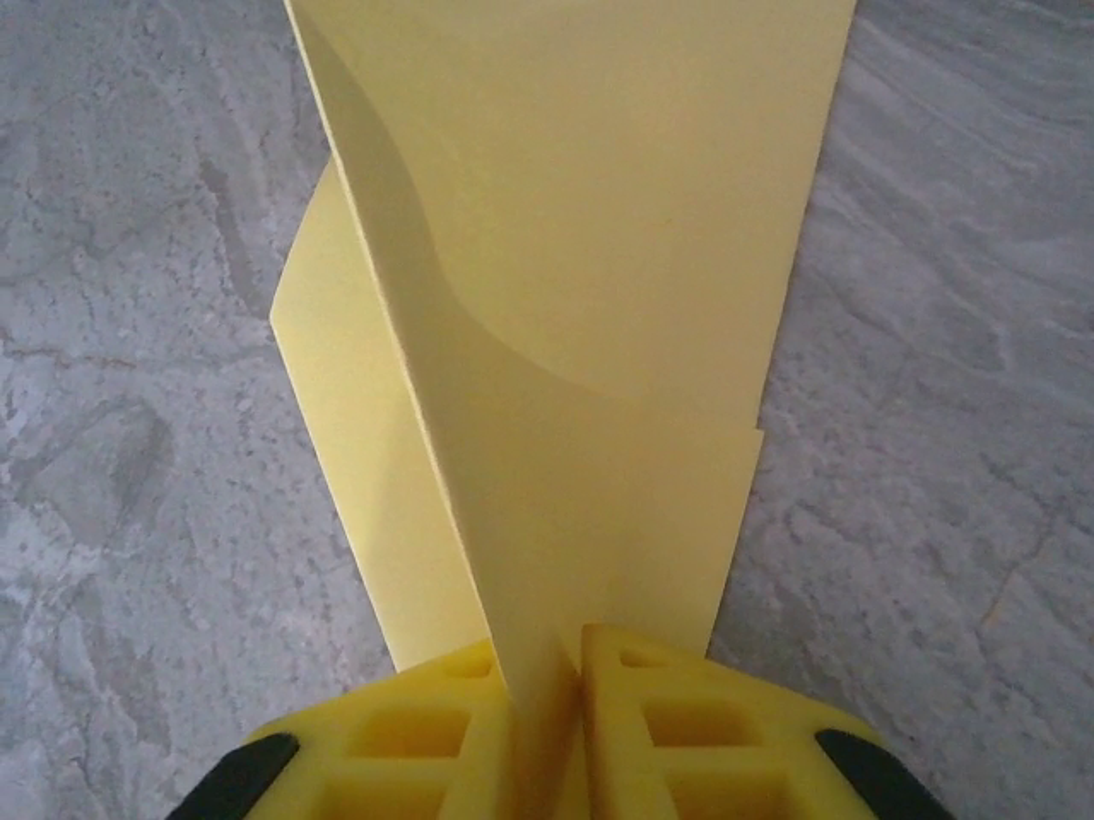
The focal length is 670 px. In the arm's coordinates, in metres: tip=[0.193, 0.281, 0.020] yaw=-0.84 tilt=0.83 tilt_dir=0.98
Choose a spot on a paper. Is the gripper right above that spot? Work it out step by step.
Paper: at (571, 192)
Spot straight below the gripper: (556, 663)
Error right in the image: about 0.005 m
Error up in the image: about 0.077 m
Image right, in the arm's axes = (cos(yaw), sin(yaw)) = (cos(-0.84), sin(-0.84)) = (0.667, -0.745)
Image up, in the arm's axes = (-sin(yaw), cos(yaw)) = (0.745, 0.667)
Move = error right * image right + error up * image up = 0.005 * (0.667, -0.745) + 0.077 * (0.745, 0.667) = (0.061, 0.048) m
New position = tip + move = (0.193, 0.281) + (0.061, 0.048) = (0.254, 0.329) m
Length of the move = sqrt(0.061^2 + 0.048^2) = 0.078 m
Lined up (within 0.02 m)? 0.078 >= 0.02, so no
